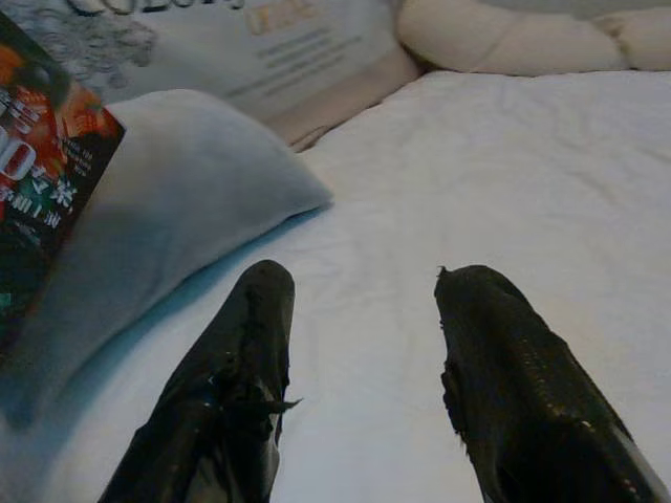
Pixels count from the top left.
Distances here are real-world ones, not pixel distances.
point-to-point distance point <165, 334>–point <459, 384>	14.2 inches.
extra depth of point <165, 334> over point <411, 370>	2.3 inches.
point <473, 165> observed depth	24.3 inches.
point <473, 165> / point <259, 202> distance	13.1 inches.
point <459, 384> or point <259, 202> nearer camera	Point <459, 384>.
